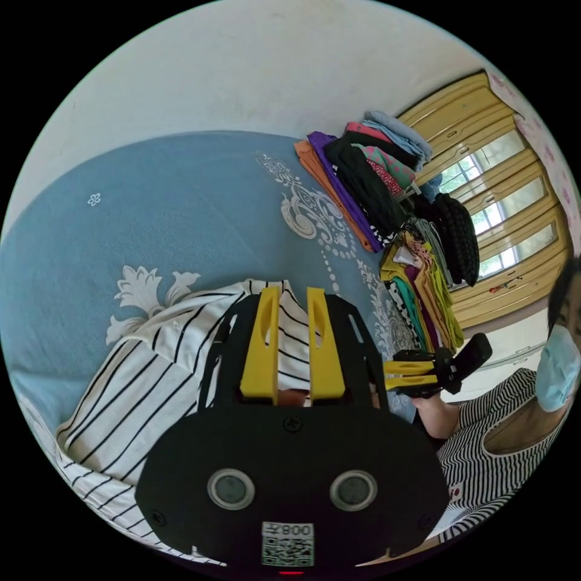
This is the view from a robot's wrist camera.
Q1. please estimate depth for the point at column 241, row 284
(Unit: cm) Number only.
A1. 28.0

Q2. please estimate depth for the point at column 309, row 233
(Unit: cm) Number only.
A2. 44.2

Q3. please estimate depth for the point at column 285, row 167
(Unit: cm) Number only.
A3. 49.1

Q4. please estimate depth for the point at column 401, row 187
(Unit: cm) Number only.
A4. 84.6

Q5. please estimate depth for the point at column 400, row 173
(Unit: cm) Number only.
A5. 78.8

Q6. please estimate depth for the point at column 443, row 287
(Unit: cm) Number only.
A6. 53.3

